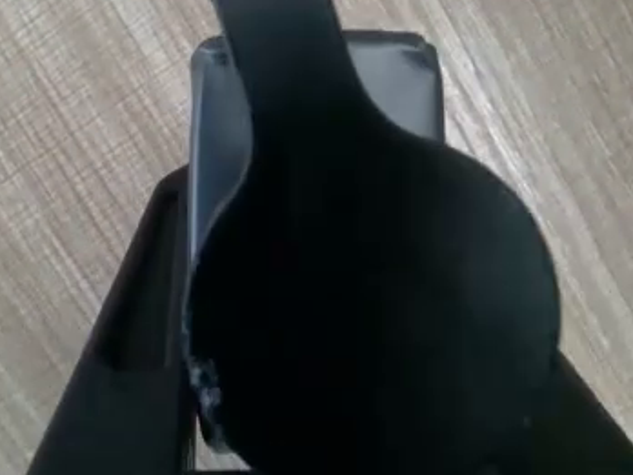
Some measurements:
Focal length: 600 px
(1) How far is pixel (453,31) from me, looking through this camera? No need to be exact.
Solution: 17 cm.
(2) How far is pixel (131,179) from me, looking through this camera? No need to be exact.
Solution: 16 cm.
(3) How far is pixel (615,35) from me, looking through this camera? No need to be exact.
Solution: 17 cm.
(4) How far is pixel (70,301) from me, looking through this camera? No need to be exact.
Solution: 17 cm.
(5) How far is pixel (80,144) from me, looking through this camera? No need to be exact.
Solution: 16 cm.
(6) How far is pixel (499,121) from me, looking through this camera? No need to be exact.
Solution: 17 cm.
